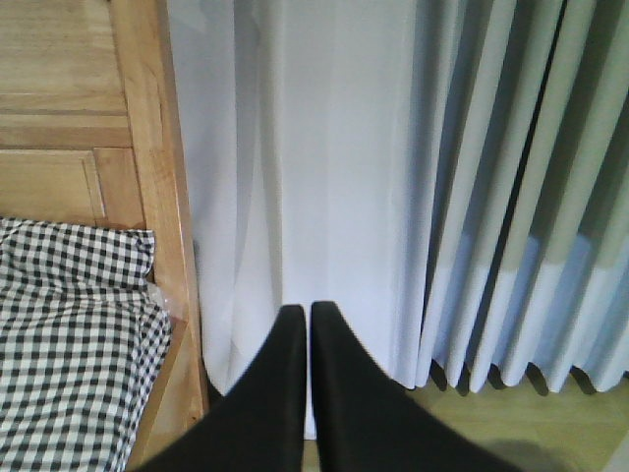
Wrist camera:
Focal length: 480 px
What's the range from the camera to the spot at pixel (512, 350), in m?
approx. 1.249 m
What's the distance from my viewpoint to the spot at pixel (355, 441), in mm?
approx. 65 mm
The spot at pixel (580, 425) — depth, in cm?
approx. 123.3 cm
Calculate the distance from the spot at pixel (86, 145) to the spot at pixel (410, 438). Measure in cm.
approx. 81.0 cm
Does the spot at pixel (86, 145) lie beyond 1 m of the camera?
no
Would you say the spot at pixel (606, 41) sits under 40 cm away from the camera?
no
